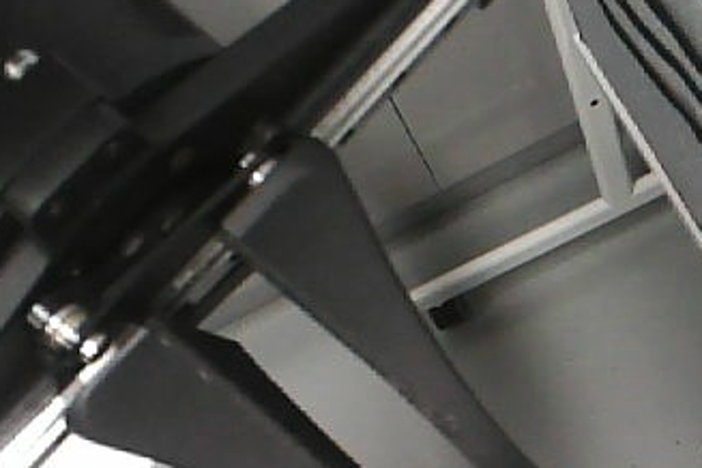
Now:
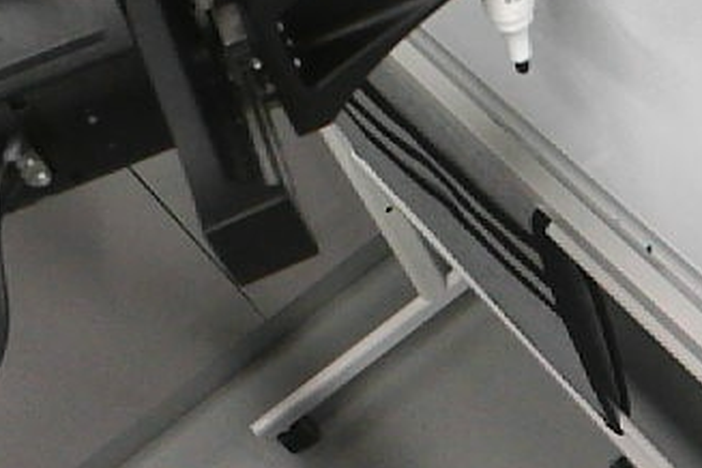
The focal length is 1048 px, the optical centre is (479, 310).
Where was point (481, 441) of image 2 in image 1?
[635, 359]
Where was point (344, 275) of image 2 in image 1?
[530, 157]
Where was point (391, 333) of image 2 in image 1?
[565, 229]
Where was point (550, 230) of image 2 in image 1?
out of view
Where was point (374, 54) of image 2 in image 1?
moved
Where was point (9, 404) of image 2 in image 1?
hidden
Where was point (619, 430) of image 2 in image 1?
out of view
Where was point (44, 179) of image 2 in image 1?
moved
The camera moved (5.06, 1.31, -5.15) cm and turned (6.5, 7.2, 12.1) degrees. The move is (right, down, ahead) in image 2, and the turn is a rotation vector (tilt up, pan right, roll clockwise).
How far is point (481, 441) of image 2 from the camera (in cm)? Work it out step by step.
In image 1: (635, 359)
Lens distortion: small
Without the rotation = (635, 359) rotated by (-6.5, -7.2, -12.1) degrees = (523, 457)
Parallax in x = 523 - 481 = 42 px
Pixels from centre = 523 - 479 = 44 px
Depth = (focal length · move right - pixels from centre · move ahead) / parallax = (1048 · 5.06 - 44 · (-5.15)) / 42 = (5302.88 - (-226.6)) / 42 = 5529.48 / 42 = 131.7 cm
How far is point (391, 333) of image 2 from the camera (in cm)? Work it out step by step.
In image 1: (565, 229)
Lens distortion: small
Without the rotation = (565, 229) rotated by (-6.5, -7.2, -12.1) degrees = (428, 345)
Parallax in x = 428 - 391 = 37 px
Pixels from centre = 428 - 479 = -51 px
Depth = (focal length · move right - pixels from centre · move ahead) / parallax = (1048 · 5.06 - (-51) · (-5.15)) / 37 = (5302.88 - 262.65) / 37 = 5040.23 / 37 = 136.2 cm
